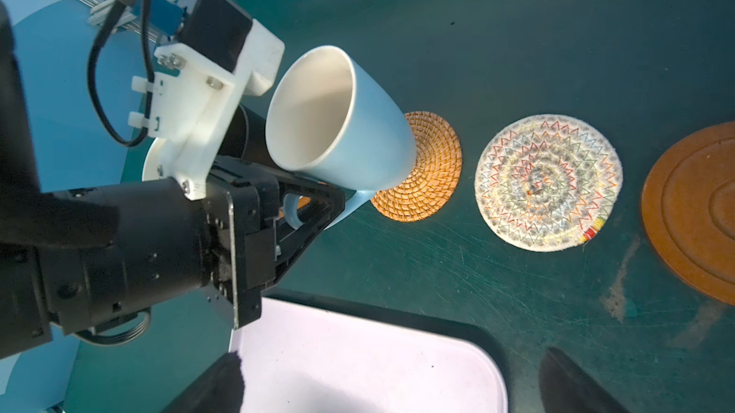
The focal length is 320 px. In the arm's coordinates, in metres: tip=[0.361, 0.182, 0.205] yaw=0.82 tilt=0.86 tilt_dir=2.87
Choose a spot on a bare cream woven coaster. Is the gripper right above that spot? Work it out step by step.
Bare cream woven coaster: at (546, 183)
Spot straight below the gripper: (491, 312)
Gap right in the picture ≈ 0.054 m
Gap up in the picture ≈ 0.095 m
Picture right, in the arm's axes = (cos(yaw), sin(yaw)) = (cos(0.82), sin(0.82)) = (0.682, 0.731)
Picture up, in the arm's axes = (-sin(yaw), cos(yaw)) = (-0.731, 0.682)
Move = gap right × picture right + gap up × picture up = 0.054 × (0.682, 0.731) + 0.095 × (-0.731, 0.682) = (-0.033, 0.104) m
Target = tip + move = (0.361, 0.182) + (-0.033, 0.104) = (0.328, 0.286) m
Length of the move = √((-0.033)² + 0.104²) = 0.109 m
Lined up (within 0.02 m)? 0.109 ≥ 0.02, so no
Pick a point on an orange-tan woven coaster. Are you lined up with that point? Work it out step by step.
Orange-tan woven coaster: at (433, 173)
Spot straight below the gripper: (491, 312)
Gap right in the picture ≈ -0.042 m
Gap up in the picture ≈ 0.118 m
Picture right, in the arm's axes = (cos(yaw), sin(yaw)) = (cos(0.82), sin(0.82)) = (0.682, 0.731)
Picture up, in the arm's axes = (-sin(yaw), cos(yaw)) = (-0.731, 0.682)
Move = gap right × picture right + gap up × picture up = -0.042 × (0.682, 0.731) + 0.118 × (-0.731, 0.682) = (-0.115, 0.050) m
Target = tip + move = (0.361, 0.182) + (-0.115, 0.050) = (0.246, 0.232) m
Length of the move = √((-0.115)² + 0.050²) = 0.125 m
Lined up (within 0.02 m)? 0.125 ≥ 0.02, so no
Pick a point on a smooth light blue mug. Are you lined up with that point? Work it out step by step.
Smooth light blue mug: at (345, 124)
Spot straight below the gripper: (491, 312)
Gap right in the picture ≈ -0.047 m
Gap up in the picture ≈ 0.106 m
Picture right, in the arm's axes = (cos(yaw), sin(yaw)) = (cos(0.82), sin(0.82)) = (0.682, 0.731)
Picture up, in the arm's axes = (-sin(yaw), cos(yaw)) = (-0.731, 0.682)
Move = gap right × picture right + gap up × picture up = -0.047 × (0.682, 0.731) + 0.106 × (-0.731, 0.682) = (-0.110, 0.038) m
Target = tip + move = (0.361, 0.182) + (-0.110, 0.038) = (0.251, 0.220) m
Length of the move = √((-0.110)² + 0.038²) = 0.116 m
Lined up (within 0.02 m)? 0.116 ≥ 0.02, so no
